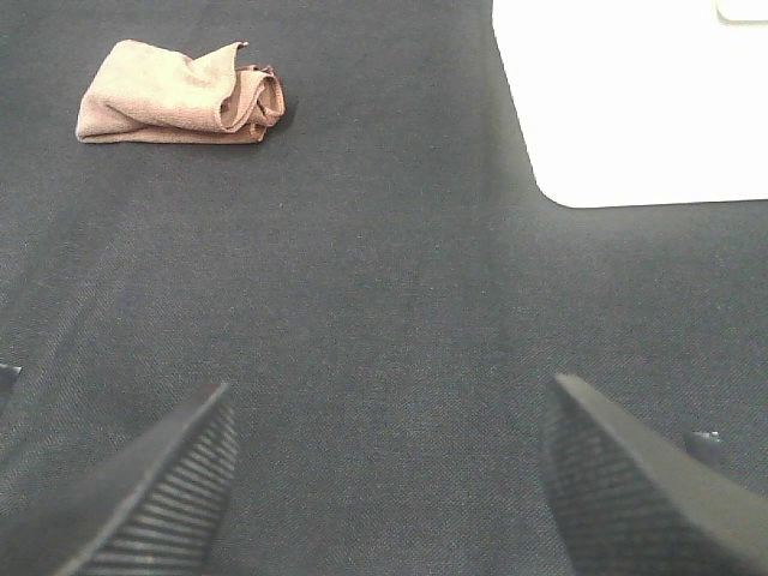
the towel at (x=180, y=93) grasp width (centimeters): 8
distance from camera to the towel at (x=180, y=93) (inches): 20
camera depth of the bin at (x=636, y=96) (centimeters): 49
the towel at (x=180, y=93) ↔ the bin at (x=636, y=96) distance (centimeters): 38
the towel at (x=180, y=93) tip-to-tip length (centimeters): 17
